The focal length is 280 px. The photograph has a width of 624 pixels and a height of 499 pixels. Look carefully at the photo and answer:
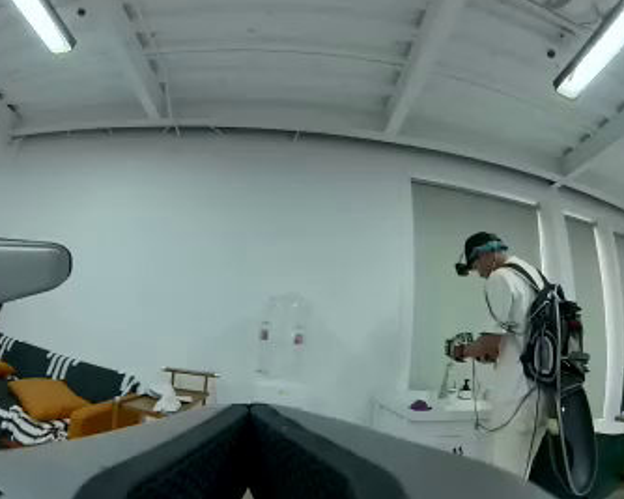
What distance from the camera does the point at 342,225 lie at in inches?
83.90

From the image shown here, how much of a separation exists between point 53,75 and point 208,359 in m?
2.747

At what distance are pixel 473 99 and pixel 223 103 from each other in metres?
1.972

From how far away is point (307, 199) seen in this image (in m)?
2.166

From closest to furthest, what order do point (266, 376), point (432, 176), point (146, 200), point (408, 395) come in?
point (266, 376) < point (408, 395) < point (146, 200) < point (432, 176)

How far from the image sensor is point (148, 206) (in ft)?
6.607

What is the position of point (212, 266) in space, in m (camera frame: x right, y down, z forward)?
(-0.712, 0.118, 1.928)

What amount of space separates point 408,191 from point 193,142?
1844mm

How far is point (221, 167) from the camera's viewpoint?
85.96 inches

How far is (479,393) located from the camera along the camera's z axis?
180.6 cm

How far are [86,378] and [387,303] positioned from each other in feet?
7.353

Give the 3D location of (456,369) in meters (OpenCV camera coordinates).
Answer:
(1.033, 0.805, 1.838)

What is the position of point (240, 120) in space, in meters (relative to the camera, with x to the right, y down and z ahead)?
(-0.547, -1.052, 2.128)

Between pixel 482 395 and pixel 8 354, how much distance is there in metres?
3.701

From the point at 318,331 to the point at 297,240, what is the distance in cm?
66.6

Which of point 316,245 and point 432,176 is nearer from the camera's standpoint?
point 316,245

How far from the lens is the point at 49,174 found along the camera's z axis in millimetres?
2011

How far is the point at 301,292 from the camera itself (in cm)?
194.4

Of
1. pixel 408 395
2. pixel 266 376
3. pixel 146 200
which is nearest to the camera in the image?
pixel 266 376

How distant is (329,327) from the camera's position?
189.2 centimetres

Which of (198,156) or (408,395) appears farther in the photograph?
(198,156)

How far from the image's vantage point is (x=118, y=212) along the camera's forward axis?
197.1 centimetres
